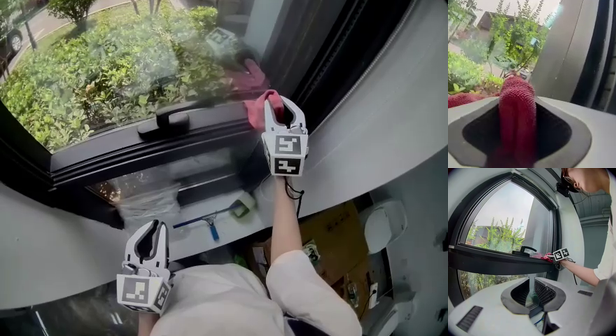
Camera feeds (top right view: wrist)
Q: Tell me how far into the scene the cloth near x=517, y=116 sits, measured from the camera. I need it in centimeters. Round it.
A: About 9 cm.
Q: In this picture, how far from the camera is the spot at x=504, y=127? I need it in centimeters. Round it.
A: The camera is 9 cm from the spot at x=504, y=127.
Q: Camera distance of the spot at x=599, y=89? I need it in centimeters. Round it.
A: Roughly 9 cm.
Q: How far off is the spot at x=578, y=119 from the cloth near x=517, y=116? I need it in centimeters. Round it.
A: Looks like 4 cm.
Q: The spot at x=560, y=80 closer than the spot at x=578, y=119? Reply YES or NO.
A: NO.
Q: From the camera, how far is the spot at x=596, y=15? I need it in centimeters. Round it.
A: Roughly 10 cm from the viewpoint.
